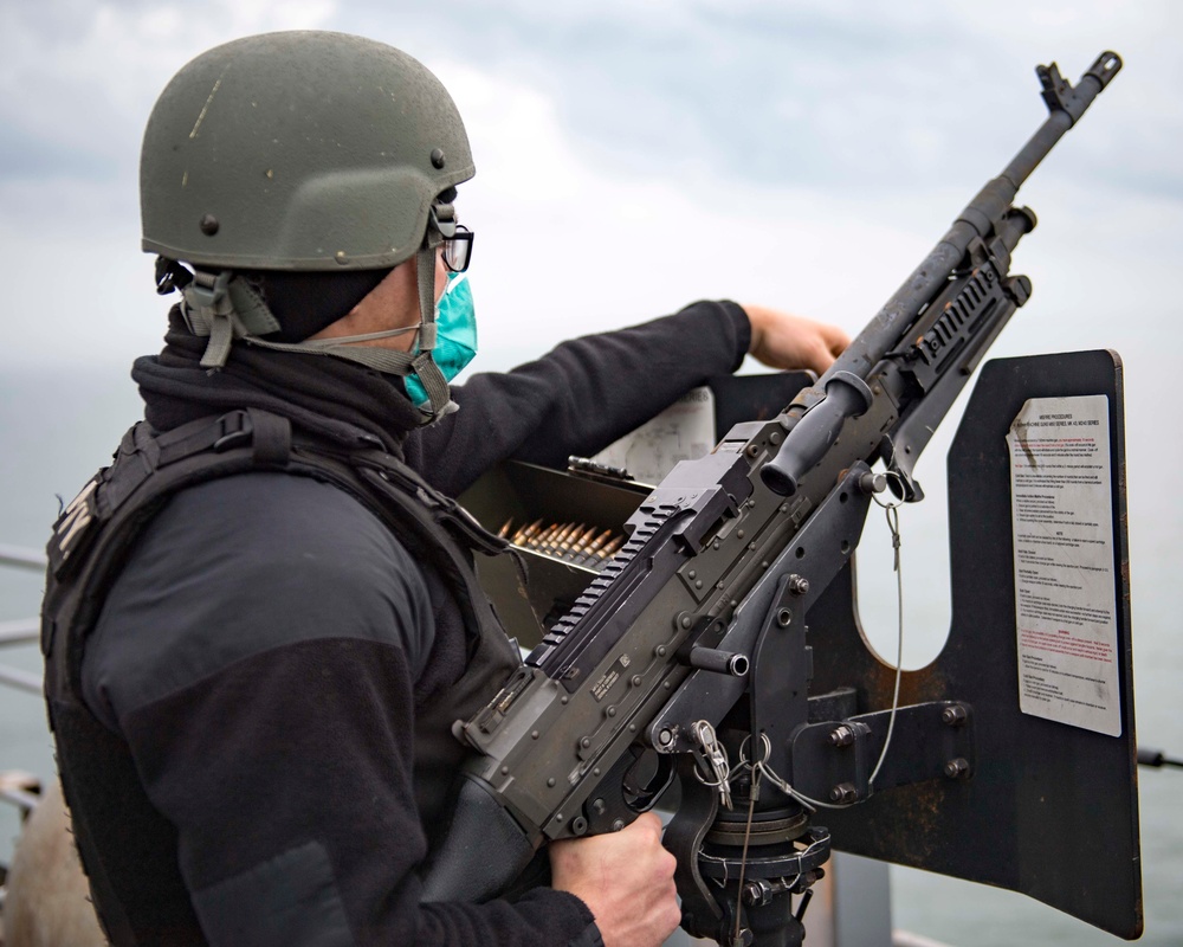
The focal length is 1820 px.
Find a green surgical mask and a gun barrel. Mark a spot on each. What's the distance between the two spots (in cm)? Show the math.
Green surgical mask: at (450, 335), depth ~ 147.5 cm
Gun barrel: at (931, 276), depth ~ 161.2 cm
Gap across the image ~ 42.0 cm
Depth gap = 161.2 - 147.5 = 13.7 cm
Distance = sqrt(gap across the image**2 + depth gap**2) = sqrt(42.0**2 + 13.7**2) = 44.2 cm
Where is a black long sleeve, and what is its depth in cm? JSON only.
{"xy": [580, 394], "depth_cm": 182.4}
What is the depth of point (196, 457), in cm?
122.9
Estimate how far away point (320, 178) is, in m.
1.327
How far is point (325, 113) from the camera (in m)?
1.325
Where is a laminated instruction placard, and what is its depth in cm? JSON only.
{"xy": [1066, 562], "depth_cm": 154.8}
